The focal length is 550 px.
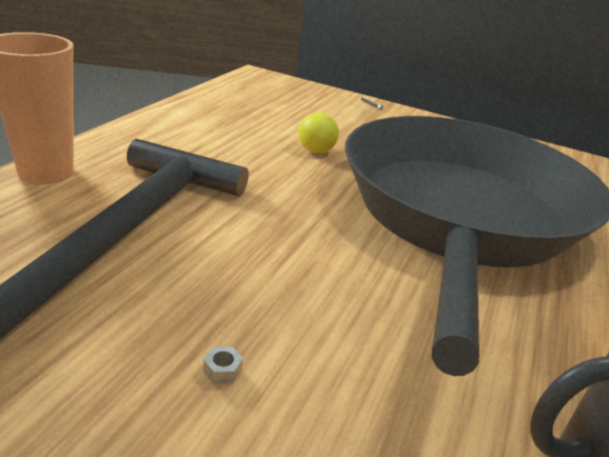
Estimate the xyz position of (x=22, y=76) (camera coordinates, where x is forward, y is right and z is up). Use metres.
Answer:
(0.413, -0.212, 0.114)

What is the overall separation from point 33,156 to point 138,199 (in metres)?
0.107

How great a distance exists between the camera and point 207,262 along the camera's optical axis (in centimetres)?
40.6

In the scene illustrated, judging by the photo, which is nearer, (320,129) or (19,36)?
(19,36)

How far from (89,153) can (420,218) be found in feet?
1.048

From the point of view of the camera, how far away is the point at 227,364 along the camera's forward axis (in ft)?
1.063

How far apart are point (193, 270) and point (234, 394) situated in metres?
0.116

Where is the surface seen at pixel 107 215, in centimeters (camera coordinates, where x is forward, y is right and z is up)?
(39.6, -14.2, 0.9)

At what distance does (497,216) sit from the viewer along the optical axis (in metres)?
0.515

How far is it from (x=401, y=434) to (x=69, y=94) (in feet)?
1.185

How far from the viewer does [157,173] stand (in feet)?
1.506

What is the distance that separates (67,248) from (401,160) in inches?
14.13

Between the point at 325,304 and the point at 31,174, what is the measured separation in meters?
0.276

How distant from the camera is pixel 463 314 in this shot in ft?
0.910

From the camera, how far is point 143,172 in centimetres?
51.0

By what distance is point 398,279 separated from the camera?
41.8 centimetres

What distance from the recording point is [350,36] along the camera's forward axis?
3.204 feet

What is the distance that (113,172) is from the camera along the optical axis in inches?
19.82

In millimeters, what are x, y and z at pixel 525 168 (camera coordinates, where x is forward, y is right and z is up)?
(579, 231, 62)
